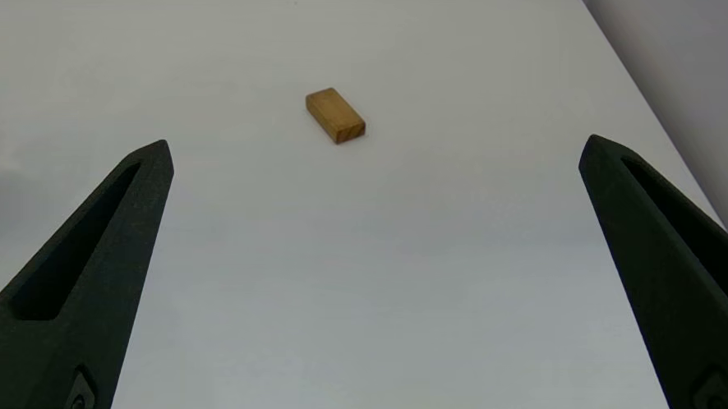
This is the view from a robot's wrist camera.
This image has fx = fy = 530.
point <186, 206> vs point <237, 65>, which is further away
point <237, 65>
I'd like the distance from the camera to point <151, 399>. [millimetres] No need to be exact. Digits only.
292
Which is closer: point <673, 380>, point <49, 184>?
point <673, 380>
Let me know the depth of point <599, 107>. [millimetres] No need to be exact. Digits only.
506
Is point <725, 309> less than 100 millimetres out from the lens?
Yes
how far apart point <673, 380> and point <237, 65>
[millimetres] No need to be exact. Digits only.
499
